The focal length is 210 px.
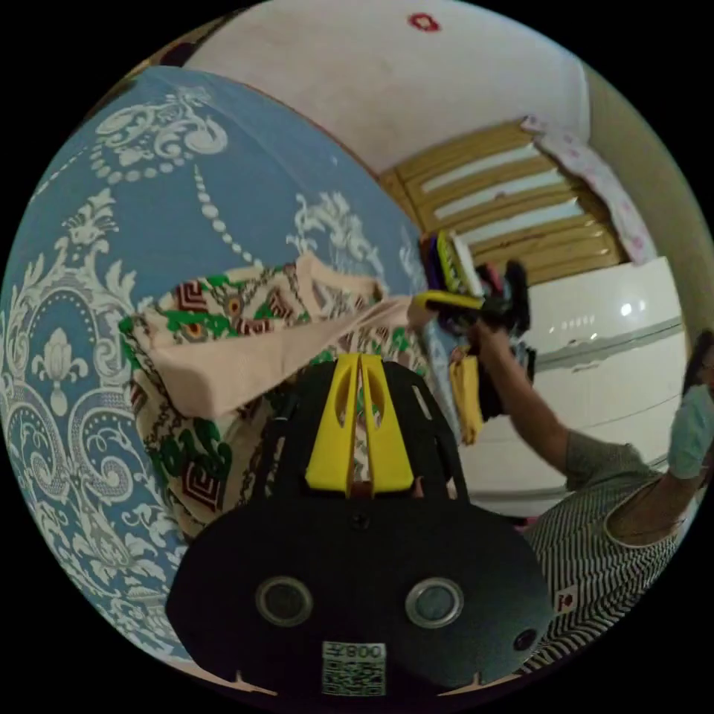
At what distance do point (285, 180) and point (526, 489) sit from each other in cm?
318.6

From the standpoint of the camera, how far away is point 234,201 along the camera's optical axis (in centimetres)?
26.6

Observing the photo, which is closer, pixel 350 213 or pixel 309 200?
pixel 309 200

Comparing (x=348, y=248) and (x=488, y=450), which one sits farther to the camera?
(x=488, y=450)

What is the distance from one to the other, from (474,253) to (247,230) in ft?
8.713

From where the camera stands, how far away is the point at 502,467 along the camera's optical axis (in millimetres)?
1921

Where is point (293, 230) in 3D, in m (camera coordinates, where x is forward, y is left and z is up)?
(0.376, 0.137, 0.278)

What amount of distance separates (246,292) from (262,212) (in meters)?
0.195

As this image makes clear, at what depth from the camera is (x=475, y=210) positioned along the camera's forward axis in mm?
2002

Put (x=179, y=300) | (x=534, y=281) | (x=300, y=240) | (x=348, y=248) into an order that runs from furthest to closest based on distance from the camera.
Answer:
1. (x=534, y=281)
2. (x=348, y=248)
3. (x=300, y=240)
4. (x=179, y=300)

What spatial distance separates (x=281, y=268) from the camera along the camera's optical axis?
12.76 inches

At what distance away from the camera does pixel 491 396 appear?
1.256 meters

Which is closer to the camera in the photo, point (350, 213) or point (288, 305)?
point (288, 305)

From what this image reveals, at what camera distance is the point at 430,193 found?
2.307 meters

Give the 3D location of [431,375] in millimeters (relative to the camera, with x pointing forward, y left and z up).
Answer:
(834, -304, -53)

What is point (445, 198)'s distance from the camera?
2.206 m

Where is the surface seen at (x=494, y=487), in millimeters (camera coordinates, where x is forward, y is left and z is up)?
(1947, -1668, -1528)

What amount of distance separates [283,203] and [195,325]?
0.341m

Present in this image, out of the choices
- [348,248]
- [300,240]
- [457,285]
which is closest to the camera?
[300,240]

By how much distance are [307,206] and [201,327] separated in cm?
40.1

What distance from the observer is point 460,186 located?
2.044m

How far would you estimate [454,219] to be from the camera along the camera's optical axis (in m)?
2.189

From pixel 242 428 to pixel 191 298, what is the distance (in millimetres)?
174
